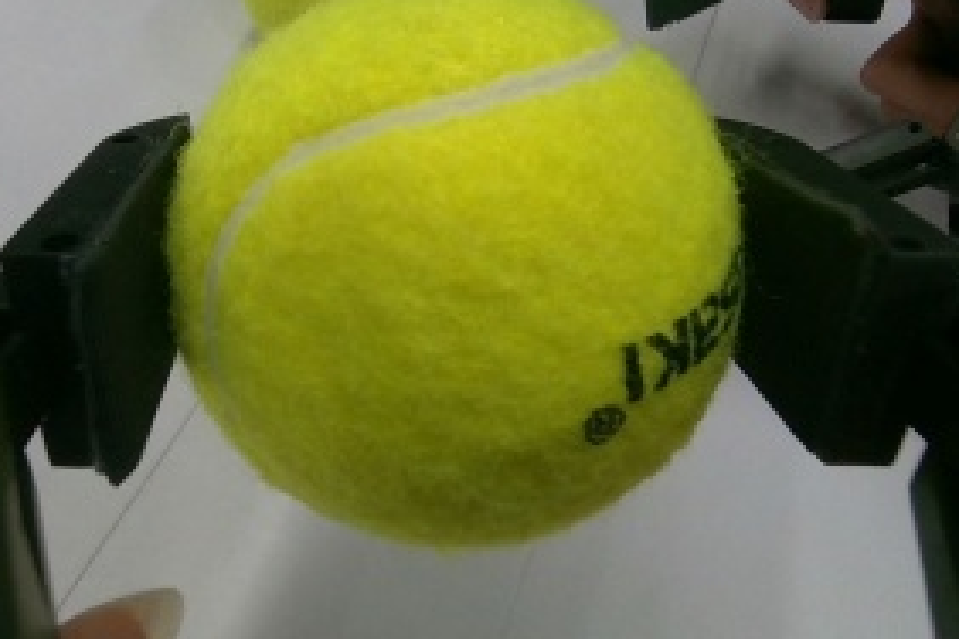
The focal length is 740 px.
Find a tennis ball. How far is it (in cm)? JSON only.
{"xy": [450, 239], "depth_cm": 6.9}
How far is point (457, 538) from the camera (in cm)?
7.9
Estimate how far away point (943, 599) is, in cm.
6.7
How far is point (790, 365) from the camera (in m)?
0.09
